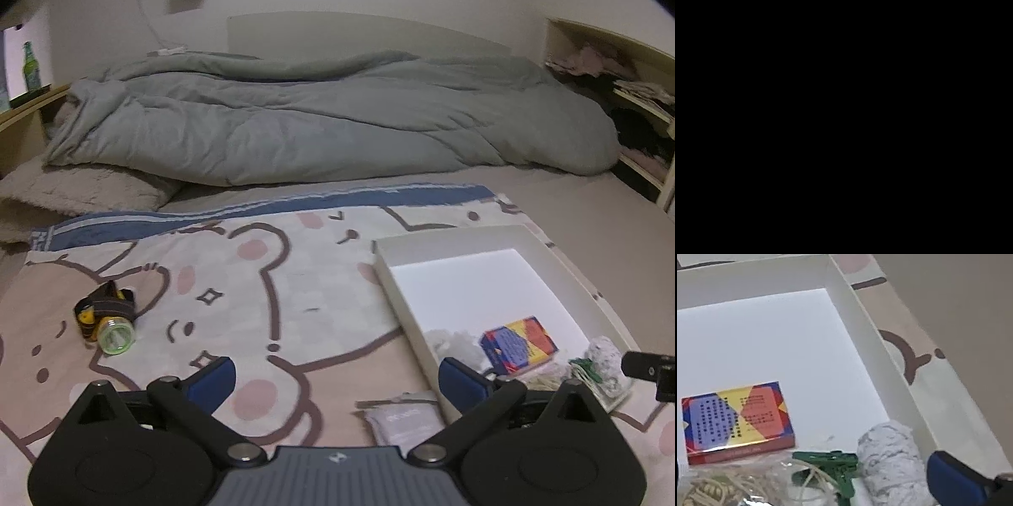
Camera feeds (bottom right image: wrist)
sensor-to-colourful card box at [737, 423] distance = 31.5 cm
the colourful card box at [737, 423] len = 9.0 cm
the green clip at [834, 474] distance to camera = 28.6 cm
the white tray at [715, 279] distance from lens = 43.5 cm
